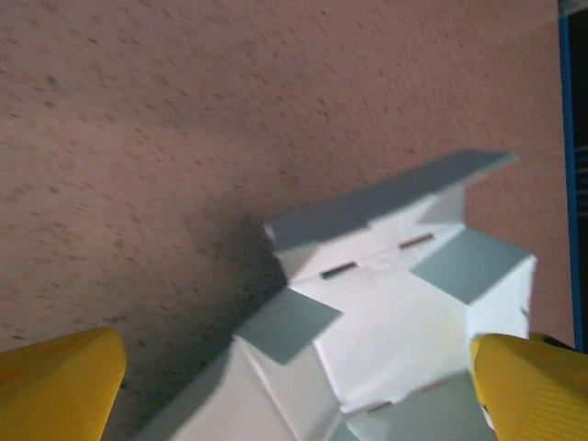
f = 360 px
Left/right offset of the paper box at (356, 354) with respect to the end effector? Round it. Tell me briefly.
0.04 m right to line up with the paper box.

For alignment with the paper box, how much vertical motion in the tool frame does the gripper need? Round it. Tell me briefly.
Go 0.11 m down.

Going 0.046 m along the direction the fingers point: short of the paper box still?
Yes

